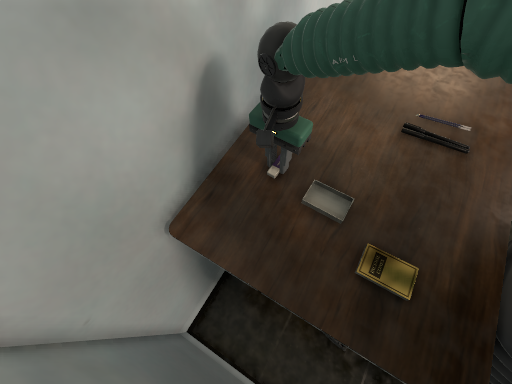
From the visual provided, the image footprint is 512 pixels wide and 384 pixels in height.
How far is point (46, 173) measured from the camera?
0.942ft

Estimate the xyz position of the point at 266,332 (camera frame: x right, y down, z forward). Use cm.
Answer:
(4.6, 61.2, 107.8)

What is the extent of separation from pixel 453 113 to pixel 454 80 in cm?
13.5

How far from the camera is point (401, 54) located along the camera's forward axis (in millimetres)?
206

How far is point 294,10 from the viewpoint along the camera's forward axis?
2.114 ft

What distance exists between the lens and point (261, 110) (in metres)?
0.451

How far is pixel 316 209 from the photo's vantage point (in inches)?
20.60

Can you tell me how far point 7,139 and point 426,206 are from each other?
2.196ft

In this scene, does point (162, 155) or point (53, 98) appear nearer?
point (53, 98)

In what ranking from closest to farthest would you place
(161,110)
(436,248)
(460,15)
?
(460,15)
(161,110)
(436,248)

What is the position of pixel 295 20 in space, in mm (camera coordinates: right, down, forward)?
(108, -467, 675)

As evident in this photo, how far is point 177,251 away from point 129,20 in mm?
523

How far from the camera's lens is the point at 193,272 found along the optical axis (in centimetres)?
83.7

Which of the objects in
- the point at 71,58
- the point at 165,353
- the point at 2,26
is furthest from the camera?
the point at 165,353

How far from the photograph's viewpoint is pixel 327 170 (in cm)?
57.6

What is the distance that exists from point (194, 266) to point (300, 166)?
496mm

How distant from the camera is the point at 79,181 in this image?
32.8 centimetres

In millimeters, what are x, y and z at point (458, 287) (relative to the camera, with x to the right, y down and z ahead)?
(364, 172, 445)

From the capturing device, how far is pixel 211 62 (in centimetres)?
45.2

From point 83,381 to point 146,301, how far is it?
10.42 inches

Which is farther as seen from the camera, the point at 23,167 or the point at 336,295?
the point at 336,295

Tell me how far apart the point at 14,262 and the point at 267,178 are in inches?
17.17

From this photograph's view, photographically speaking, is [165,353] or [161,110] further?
[165,353]
